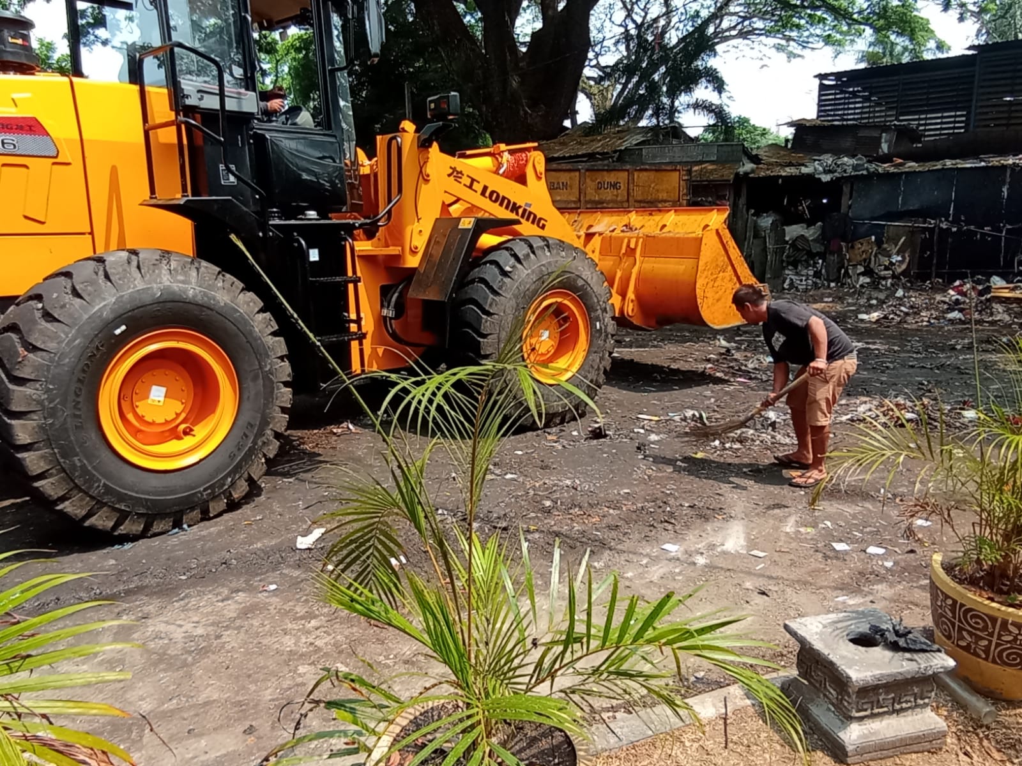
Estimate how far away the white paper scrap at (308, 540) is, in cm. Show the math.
Opposite edges: (295, 545), (325, 531)
Physical span ≈ 17.2 cm
Span in pixels = √((325 - 295)² + (545 - 531)²) = 33 px
Focal length ≈ 790 px
Depth = focal length × physical span / span in pixels = 790 × 17.2 / 33 = 411.8 cm
